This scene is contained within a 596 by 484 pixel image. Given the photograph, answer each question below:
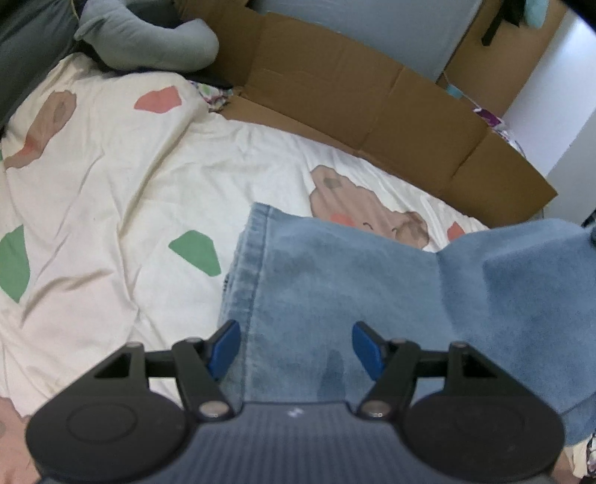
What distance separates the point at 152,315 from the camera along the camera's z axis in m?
0.196

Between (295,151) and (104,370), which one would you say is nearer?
(104,370)

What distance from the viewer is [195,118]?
34.1 centimetres

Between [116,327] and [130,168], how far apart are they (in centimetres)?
17.5

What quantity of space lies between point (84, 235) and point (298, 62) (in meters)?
0.488

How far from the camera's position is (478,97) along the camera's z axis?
53.5cm

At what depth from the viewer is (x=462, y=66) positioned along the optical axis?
50.6 cm

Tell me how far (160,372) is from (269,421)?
0.158 ft

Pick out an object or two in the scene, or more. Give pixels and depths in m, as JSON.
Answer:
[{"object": "bear-print duvet", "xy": [112, 168], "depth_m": 0.240}]

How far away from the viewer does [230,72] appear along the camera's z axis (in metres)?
0.481

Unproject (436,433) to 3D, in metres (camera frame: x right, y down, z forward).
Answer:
(0.030, 0.038, 0.045)

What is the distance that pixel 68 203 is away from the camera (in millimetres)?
205

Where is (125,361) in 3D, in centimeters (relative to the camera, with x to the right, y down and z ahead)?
(-5.9, 3.5, 7.7)

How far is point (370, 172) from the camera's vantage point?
452mm

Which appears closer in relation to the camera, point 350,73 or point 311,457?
point 311,457

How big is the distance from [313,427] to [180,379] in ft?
0.131

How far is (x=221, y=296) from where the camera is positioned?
23.0cm

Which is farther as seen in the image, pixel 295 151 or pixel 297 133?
pixel 297 133
